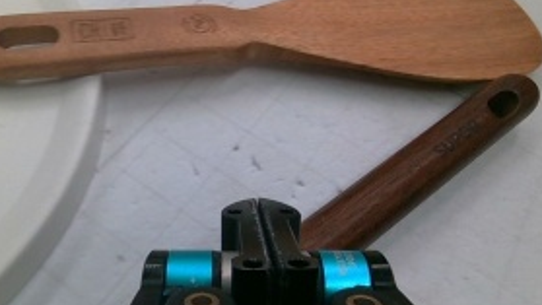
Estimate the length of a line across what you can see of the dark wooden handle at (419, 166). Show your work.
True span ≈ 1.8 cm
Edges: (404, 146), (436, 189)
Span in the image = √((436 - 404)² + (189 - 146)²) = 54 px
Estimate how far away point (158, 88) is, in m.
0.156
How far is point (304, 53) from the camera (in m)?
0.153
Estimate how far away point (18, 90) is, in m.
0.138
